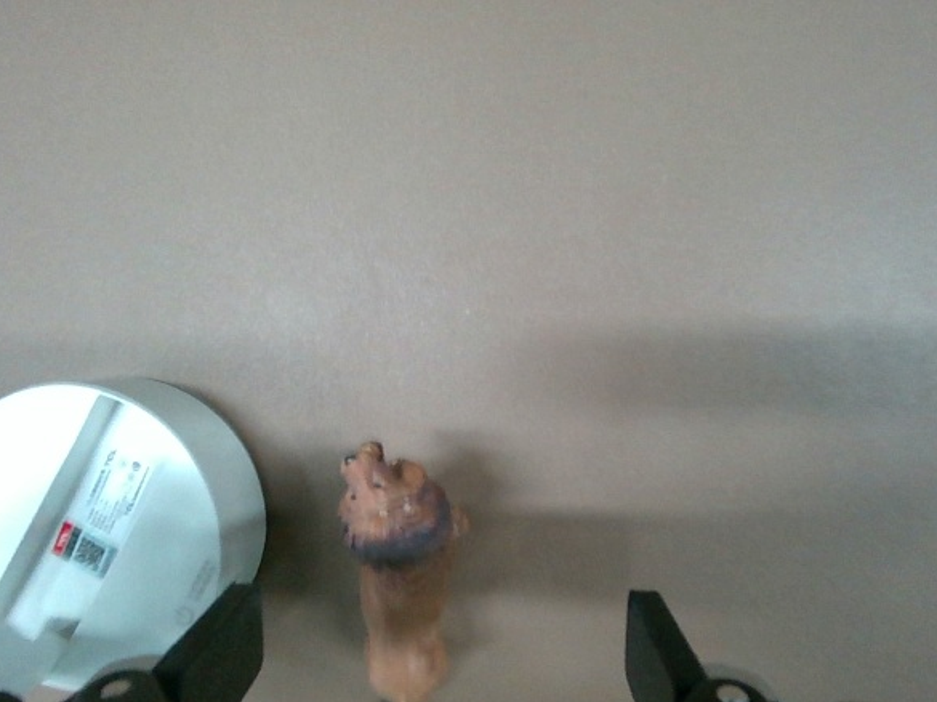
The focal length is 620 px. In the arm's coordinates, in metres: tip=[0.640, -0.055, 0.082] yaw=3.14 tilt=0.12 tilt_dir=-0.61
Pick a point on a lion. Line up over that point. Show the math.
Lion: at (398, 590)
Going straight down, the gripper lands at: (479, 541)
Gap right in the picture ~ -0.018 m
Gap up in the picture ~ 0.001 m
Picture right, in the arm's axes = (cos(yaw), sin(yaw)) = (cos(3.14), sin(3.14)) = (-1.000, 0.002)
Picture up, in the arm's axes = (-sin(yaw), cos(yaw)) = (-0.002, -1.000)
Move = gap right * picture right + gap up * picture up = -0.018 * (-1.000, 0.002) + 0.001 * (-0.002, -1.000) = (0.018, -0.001) m
Goal = tip + move = (0.640, -0.055) + (0.018, -0.001) = (0.658, -0.056) m
Length of the move = sqrt(0.018**2 + (-0.001)**2) = 0.018 m
Lined up before the move (within 0.02 m)? 0.018 < 0.02, so yes
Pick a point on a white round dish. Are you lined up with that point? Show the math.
White round dish: at (209, 465)
Going straight down, the gripper lands at: (479, 541)
Gap right in the picture ~ -0.096 m
Gap up in the picture ~ 0.036 m
Picture right, in the arm's axes = (cos(yaw), sin(yaw)) = (cos(3.14), sin(3.14)) = (-1.000, 0.002)
Picture up, in the arm's axes = (-sin(yaw), cos(yaw)) = (-0.002, -1.000)
Move = gap right * picture right + gap up * picture up = -0.096 * (-1.000, 0.002) + 0.036 * (-0.002, -1.000) = (0.096, -0.036) m
Goal = tip + move = (0.640, -0.055) + (0.096, -0.036) = (0.736, -0.091) m
Length of the move = sqrt(0.096**2 + (-0.036)**2) = 0.103 m
Lined up (within 0.02 m)? 0.103 >= 0.02, so no
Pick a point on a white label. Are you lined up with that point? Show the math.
White label: at (106, 510)
Going straight down, the gripper lands at: (479, 541)
Gap right in the picture ~ -0.138 m
Gap up in the picture ~ 0.019 m
Picture right, in the arm's axes = (cos(yaw), sin(yaw)) = (cos(3.14), sin(3.14)) = (-1.000, 0.002)
Picture up, in the arm's axes = (-sin(yaw), cos(yaw)) = (-0.002, -1.000)
Move = gap right * picture right + gap up * picture up = -0.138 * (-1.000, 0.002) + 0.019 * (-0.002, -1.000) = (0.138, -0.019) m
Goal = tip + move = (0.640, -0.055) + (0.138, -0.019) = (0.778, -0.074) m
Length of the move = sqrt(0.138**2 + (-0.019)**2) = 0.139 m
Lined up (within 0.02 m)? 0.139 >= 0.02, so no
